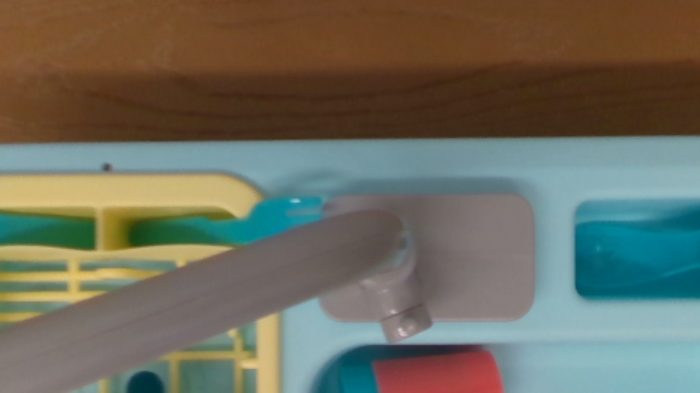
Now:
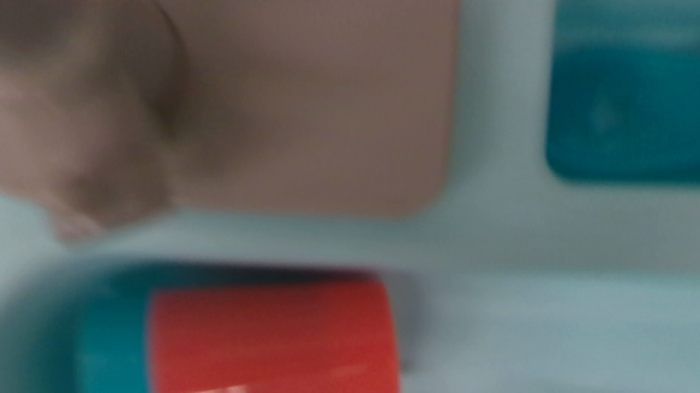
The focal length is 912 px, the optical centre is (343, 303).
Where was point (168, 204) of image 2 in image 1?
[429, 324]
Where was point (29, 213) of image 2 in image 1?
[335, 328]
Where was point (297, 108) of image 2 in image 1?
[465, 276]
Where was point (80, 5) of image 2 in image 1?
[409, 256]
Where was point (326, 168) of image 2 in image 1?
[479, 301]
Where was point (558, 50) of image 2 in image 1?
[573, 229]
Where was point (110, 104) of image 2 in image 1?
[410, 287]
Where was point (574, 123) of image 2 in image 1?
[585, 265]
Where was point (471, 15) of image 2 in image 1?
[536, 227]
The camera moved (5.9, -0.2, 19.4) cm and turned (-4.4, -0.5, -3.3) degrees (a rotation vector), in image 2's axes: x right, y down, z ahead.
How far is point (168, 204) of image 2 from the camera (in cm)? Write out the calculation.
Match in image 1: (429, 324)
Lens distortion: small
Without the rotation = (429, 324) rotated by (4.4, 0.5, 3.3) degrees = (438, 259)
Disparity in x = 438 - 168 = 270 px
Pixels from centre = 438 - 343 = 95 px
Depth = (focal length × move right - pixels from centre × move ahead) / disparity = (912 × 5.9 - 95 × 19.4) / 270 = (5380.8 - 1843) / 270 = 3537.8 / 270 = 13.1 cm
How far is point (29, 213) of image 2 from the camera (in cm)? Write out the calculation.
Match in image 1: (335, 328)
Lens distortion: small
Without the rotation = (335, 328) rotated by (4.4, 0.5, 3.3) degrees = (344, 258)
Disparity in x = 344 - 29 = 315 px
Pixels from centre = 344 - 343 = 1 px
Depth = (focal length × move right - pixels from centre × move ahead) / disparity = (912 × 5.9 - 1 × 19.4) / 315 = (5380.8 - 19.4) / 315 = 5361.4 / 315 = 17.0 cm
